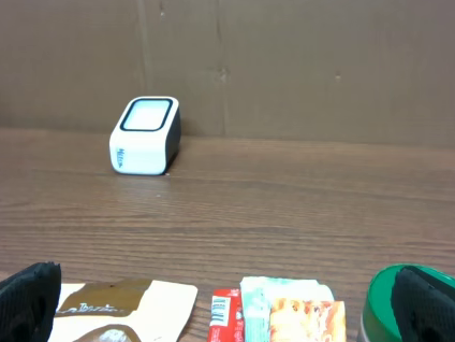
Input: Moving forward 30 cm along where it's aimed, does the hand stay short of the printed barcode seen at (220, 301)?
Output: no
